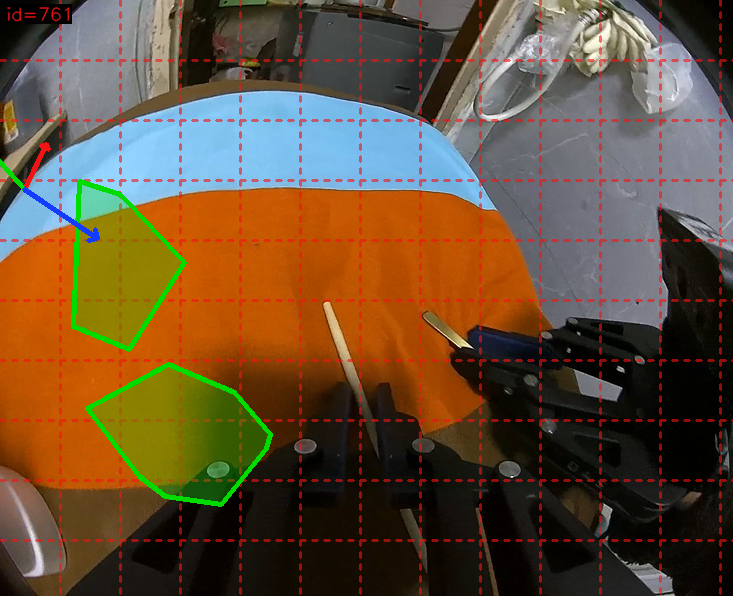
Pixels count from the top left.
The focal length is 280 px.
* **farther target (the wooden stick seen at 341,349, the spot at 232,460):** The wooden stick seen at 341,349.
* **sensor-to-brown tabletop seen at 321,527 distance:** 8.8 centimeters.
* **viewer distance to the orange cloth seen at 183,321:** 10.7 centimeters.
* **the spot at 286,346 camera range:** 11.9 centimeters.
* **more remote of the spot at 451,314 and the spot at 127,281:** The spot at 451,314.
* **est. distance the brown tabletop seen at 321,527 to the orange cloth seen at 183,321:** 10.4 centimeters.
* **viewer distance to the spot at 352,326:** 13.4 centimeters.
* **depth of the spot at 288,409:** 10.8 centimeters.
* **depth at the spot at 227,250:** 12.8 centimeters.
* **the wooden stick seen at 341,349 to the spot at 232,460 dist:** 6.8 centimeters.
